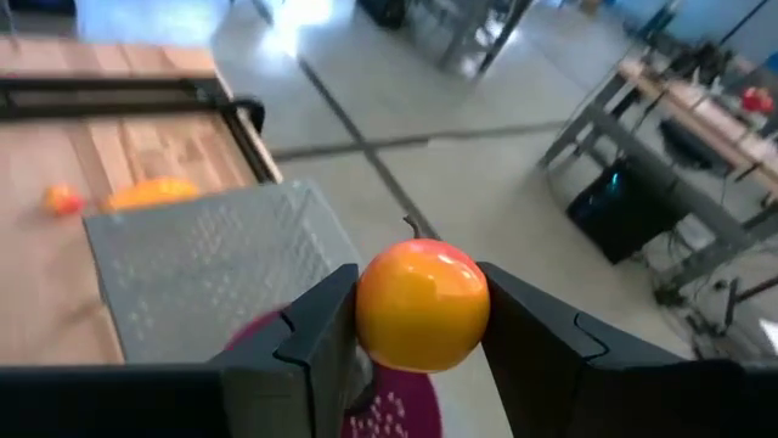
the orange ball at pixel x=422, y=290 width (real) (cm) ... 3.0
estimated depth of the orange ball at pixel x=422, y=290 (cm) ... 8.6
